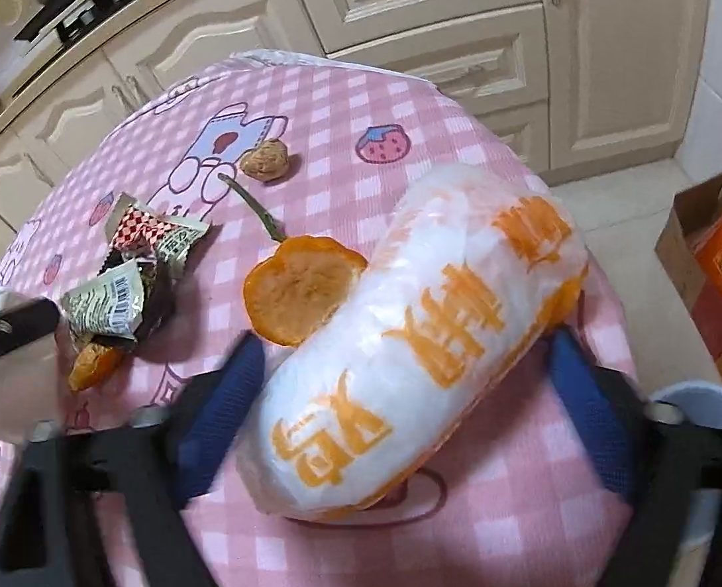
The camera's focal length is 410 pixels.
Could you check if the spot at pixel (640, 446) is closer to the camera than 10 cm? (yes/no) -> Yes.
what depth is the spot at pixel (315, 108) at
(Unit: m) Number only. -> 0.228
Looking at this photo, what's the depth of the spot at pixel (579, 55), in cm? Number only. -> 61.3
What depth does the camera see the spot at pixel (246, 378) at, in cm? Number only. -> 10.0
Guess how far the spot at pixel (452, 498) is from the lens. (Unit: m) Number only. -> 0.107
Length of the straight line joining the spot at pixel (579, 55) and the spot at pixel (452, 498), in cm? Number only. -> 82.3
